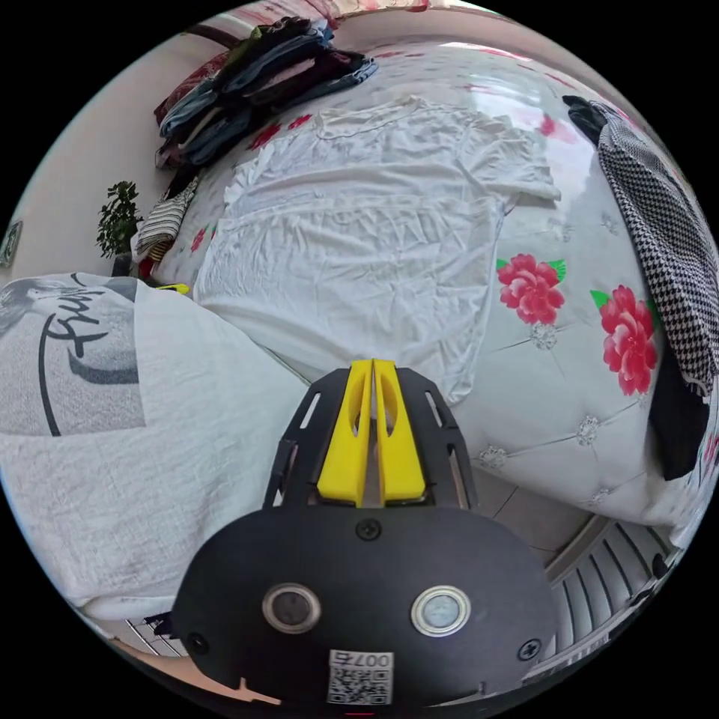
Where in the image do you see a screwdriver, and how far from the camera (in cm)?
Not in the image
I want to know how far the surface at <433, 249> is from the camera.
18.0 cm
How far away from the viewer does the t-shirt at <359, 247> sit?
20.6 cm
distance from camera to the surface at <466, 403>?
16.9 cm
